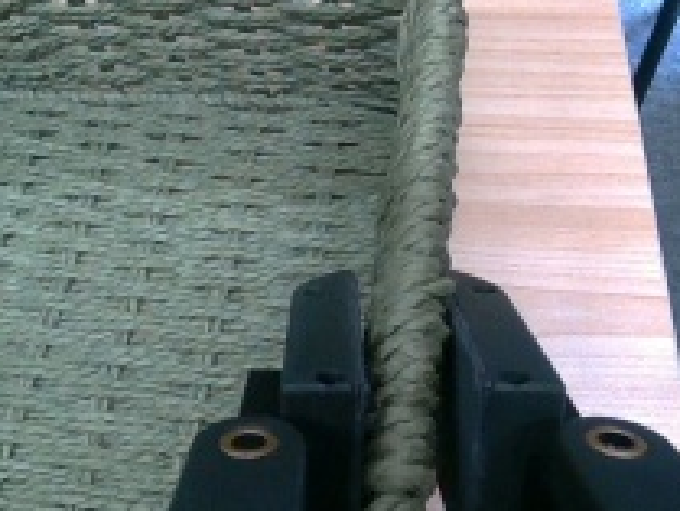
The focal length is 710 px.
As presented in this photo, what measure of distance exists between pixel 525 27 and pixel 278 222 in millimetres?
133

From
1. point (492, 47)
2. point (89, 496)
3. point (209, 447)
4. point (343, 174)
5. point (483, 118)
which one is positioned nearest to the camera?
point (209, 447)

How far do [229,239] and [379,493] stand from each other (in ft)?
0.522

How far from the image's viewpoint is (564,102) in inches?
10.28

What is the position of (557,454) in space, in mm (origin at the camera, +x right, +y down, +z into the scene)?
(22, 20, 71)

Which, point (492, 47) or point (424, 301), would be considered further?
point (492, 47)

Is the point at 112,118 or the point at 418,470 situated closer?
the point at 418,470

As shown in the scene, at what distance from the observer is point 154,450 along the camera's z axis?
0.189 meters

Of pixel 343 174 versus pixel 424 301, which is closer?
pixel 424 301

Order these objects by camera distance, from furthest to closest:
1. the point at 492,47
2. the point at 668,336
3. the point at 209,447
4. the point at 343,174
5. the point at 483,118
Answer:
the point at 492,47
the point at 483,118
the point at 343,174
the point at 668,336
the point at 209,447

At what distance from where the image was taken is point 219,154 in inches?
9.67

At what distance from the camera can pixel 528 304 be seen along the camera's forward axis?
0.708 feet

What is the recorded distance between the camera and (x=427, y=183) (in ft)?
0.318

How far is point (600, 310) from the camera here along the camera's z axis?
0.213 meters

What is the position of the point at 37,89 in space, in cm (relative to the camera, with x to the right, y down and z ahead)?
(-11.2, -6.1, 26.3)

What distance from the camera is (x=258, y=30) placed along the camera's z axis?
0.230 m

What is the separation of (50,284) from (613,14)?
233 mm

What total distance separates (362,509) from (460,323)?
27mm

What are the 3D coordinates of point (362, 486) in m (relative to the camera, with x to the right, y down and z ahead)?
(0.003, 0.026, 0.078)

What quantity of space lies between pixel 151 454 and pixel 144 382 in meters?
0.022

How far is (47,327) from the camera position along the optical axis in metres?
0.212

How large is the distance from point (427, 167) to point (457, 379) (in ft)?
0.099

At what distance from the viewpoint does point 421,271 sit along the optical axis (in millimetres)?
92
